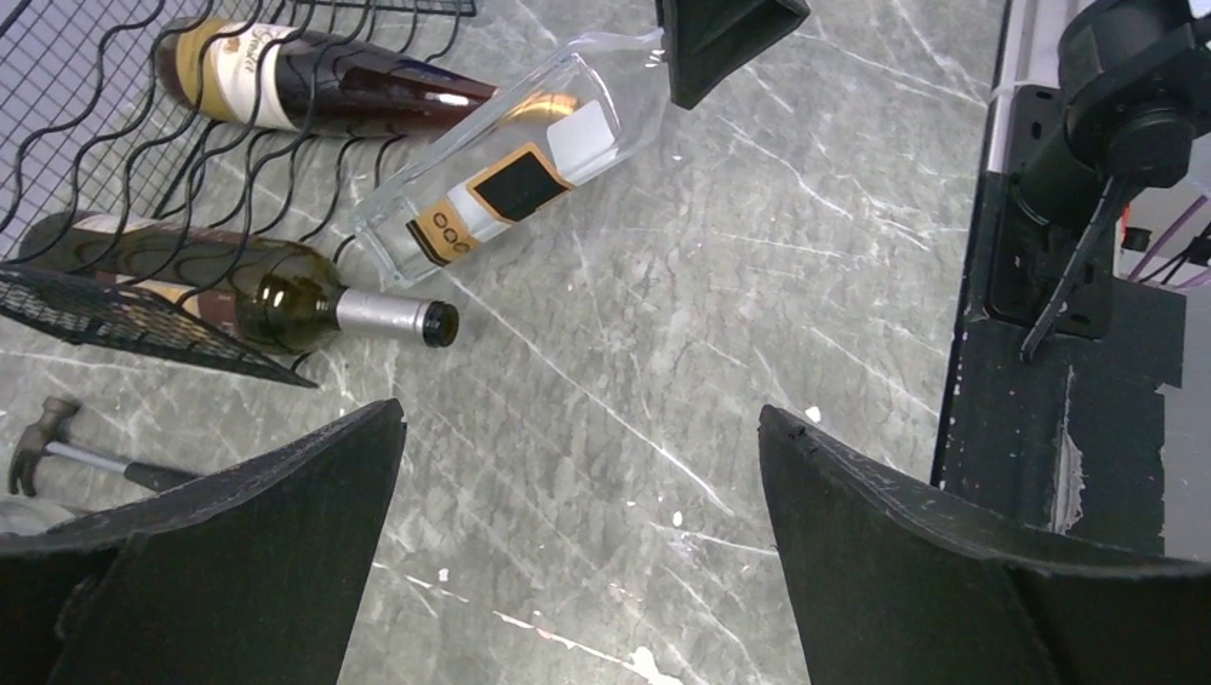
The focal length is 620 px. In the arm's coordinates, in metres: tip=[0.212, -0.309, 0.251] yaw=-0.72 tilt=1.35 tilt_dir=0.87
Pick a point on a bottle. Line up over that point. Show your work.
Bottle: at (279, 303)
Spot straight below the gripper: (634, 555)
Error right in the picture: about -0.209 m
Error up in the picture: about 0.137 m
Picture right, in the arm's axes = (cos(yaw), sin(yaw)) = (cos(-0.72), sin(-0.72)) = (0.752, -0.659)
Picture up, in the arm's axes = (-sin(yaw), cos(yaw)) = (0.659, 0.752)
Move = error right * picture right + error up * picture up = -0.209 * (0.752, -0.659) + 0.137 * (0.659, 0.752) = (-0.067, 0.241) m
New position = tip + move = (0.212, -0.309) + (-0.067, 0.241) = (0.145, -0.068) m
Distance to move = sqrt((-0.067)^2 + 0.241^2) = 0.250 m
Already lined up (within 0.02 m)? 0.250 >= 0.02, so no
